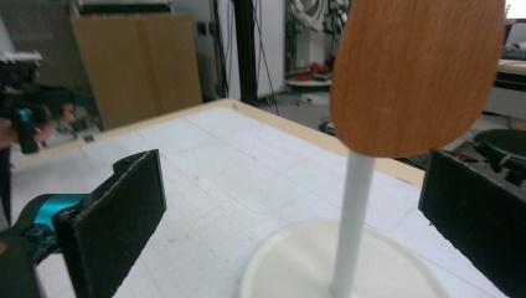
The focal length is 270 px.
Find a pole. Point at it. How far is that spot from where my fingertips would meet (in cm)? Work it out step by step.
Where the fingertips would meet: at (284, 164), depth: about 11.2 cm
Pole: at (352, 217), depth: about 21.1 cm
Ahead = object depth - fingertip depth = 21.1 - 11.2 = 9.9 cm
Right of the fingertips: about 6.2 cm
Down from the fingertips: about 4.8 cm
Straight-line distance = sqrt(ahead^2 + right^2 + down^2) = sqrt(9.9^2 + 6.2^2 + 4.8^2) = 12.6 cm
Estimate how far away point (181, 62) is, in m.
2.018
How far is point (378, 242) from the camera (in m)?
0.313
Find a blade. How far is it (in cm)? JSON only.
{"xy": [416, 75], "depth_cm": 14.4}
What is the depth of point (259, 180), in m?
0.464
